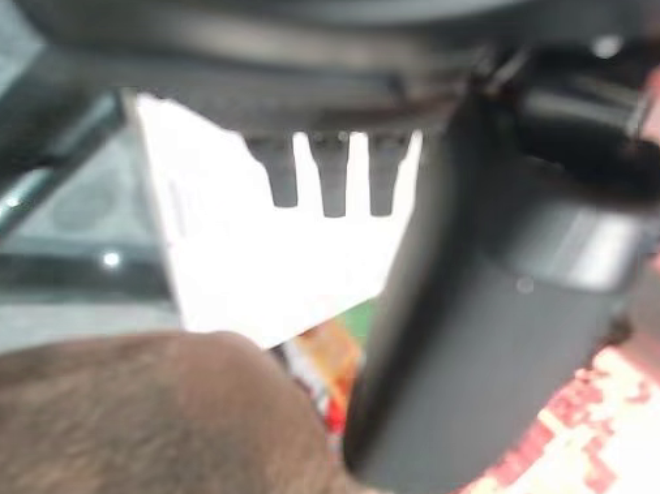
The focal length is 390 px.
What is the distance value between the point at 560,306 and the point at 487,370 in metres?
0.02

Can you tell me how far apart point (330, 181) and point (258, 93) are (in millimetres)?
84

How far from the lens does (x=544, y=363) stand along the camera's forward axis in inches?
2.26

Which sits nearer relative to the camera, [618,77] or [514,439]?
[618,77]

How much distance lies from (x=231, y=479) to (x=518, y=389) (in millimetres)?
83

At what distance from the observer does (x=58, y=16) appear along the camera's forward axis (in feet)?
0.15

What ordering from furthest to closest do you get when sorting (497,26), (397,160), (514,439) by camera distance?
(397,160) > (514,439) > (497,26)

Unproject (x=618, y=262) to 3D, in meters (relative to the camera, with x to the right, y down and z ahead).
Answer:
(0.037, 0.002, 0.047)

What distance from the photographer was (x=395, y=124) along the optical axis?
77 millimetres

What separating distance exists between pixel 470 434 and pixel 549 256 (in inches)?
1.57

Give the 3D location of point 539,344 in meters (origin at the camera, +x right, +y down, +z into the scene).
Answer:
(0.031, 0.015, 0.056)

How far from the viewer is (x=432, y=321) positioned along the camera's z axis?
0.06 meters

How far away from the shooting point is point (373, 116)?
0.07m

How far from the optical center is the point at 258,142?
111mm

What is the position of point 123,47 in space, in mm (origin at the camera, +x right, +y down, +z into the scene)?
(-25, -24, 50)

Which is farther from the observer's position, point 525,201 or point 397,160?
point 397,160

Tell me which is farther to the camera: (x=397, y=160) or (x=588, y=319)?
(x=397, y=160)

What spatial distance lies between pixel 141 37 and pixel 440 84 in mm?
39

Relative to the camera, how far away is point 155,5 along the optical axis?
0.04 metres

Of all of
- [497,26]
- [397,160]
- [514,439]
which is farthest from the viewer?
[397,160]

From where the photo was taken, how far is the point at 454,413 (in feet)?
0.22

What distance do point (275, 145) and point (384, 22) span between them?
7.4cm

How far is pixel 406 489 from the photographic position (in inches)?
3.21
